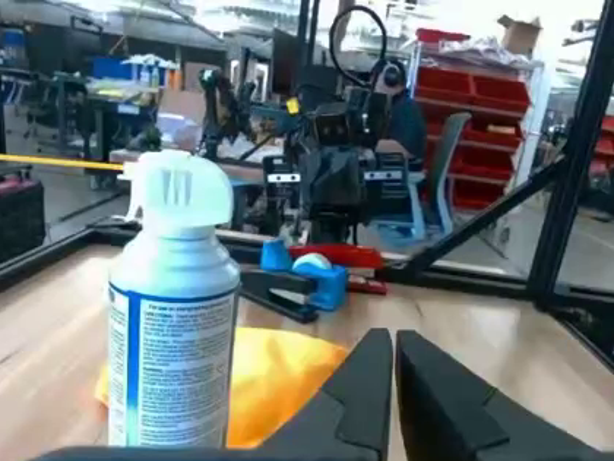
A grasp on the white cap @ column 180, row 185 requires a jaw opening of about 1.9 inches.
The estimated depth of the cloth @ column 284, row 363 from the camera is 16.8 inches.
